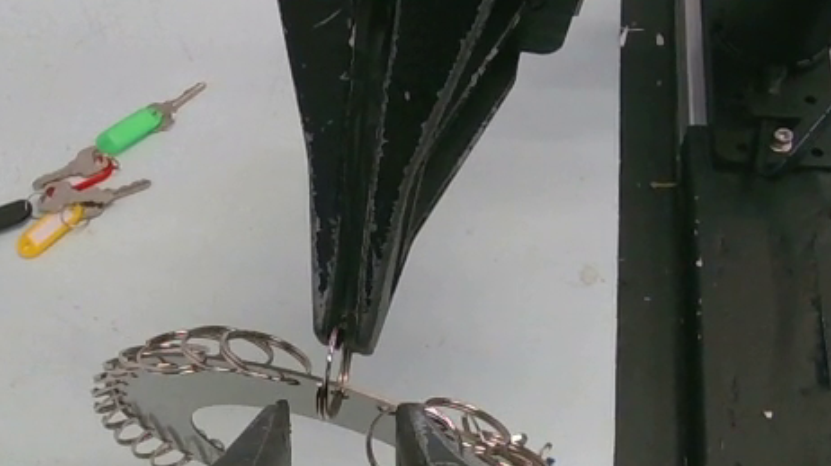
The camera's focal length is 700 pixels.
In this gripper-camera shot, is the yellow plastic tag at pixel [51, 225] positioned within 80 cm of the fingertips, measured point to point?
yes
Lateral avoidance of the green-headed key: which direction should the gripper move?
right
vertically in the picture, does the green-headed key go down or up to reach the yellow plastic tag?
down
